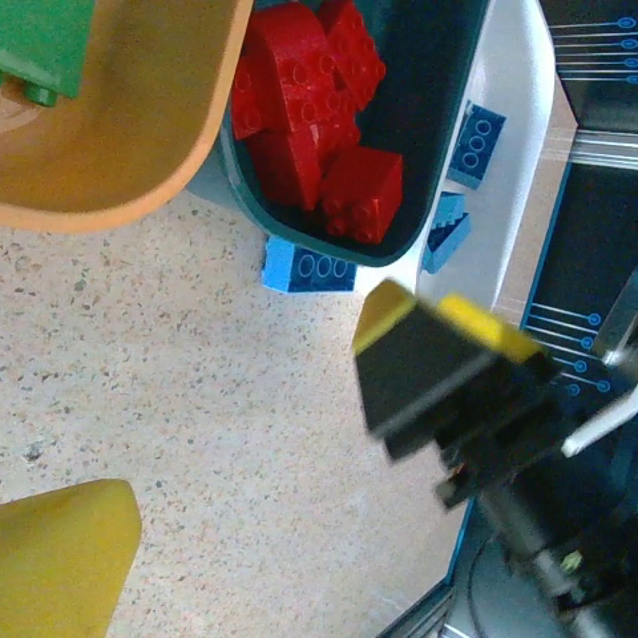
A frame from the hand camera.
Tell me which way, left or right, the TCP should go for the orange-yellow tub @ (x=89, y=162). left
Estimate the distance from the camera to the blue brick @ (x=444, y=239). (in mm) A rough figure will do. Digits only. 408
whats the distance gripper tips -> the blue lego @ (x=294, y=269)
(in mm) A rough figure will do. Digits only. 207
How far should you strafe to line up with the blue brick @ (x=444, y=239), in mm? A rough figure will do. 40 to the right
The orange-yellow tub @ (x=89, y=162): how far above or below the gripper axis, as the wrist camera sees it, in mm? A rough figure will do. 42 up
Along the tool's pointing axis, how far past the tip is the orange-yellow tub @ (x=89, y=162), in mm? A rough figure will do. Digits only. 106
